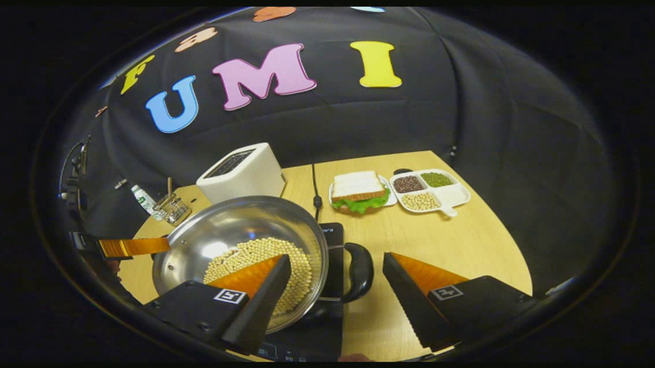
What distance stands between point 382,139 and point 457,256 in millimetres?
553

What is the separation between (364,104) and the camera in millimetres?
544

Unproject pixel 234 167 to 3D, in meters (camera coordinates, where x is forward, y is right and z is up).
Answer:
(0.315, -0.187, 0.042)

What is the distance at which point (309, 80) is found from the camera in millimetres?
489

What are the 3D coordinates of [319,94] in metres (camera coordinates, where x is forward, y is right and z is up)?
(0.524, -0.032, 0.352)

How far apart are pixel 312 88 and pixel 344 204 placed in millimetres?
464

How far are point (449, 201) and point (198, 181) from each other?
51.4 cm

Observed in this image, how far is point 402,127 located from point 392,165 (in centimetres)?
25.8

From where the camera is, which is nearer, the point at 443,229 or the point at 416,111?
the point at 443,229

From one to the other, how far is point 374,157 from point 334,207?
0.287 metres

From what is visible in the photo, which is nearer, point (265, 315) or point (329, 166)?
point (265, 315)

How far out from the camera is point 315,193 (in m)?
0.398

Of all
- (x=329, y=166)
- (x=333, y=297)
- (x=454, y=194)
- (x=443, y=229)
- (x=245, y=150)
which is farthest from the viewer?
(x=329, y=166)

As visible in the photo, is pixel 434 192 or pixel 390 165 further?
pixel 390 165

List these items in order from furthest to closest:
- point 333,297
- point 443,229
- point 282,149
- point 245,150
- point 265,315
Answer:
point 282,149 > point 245,150 > point 443,229 > point 333,297 > point 265,315

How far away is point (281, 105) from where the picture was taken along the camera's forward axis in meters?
0.545

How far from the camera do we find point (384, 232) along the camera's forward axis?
0.859 feet

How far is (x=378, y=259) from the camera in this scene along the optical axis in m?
0.219

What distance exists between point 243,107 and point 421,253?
2.350 ft

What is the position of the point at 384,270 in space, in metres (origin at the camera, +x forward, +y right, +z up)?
(0.126, 0.048, -0.083)

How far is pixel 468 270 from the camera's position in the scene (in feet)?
0.492

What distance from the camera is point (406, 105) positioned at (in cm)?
53.8

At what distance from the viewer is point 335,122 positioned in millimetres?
591
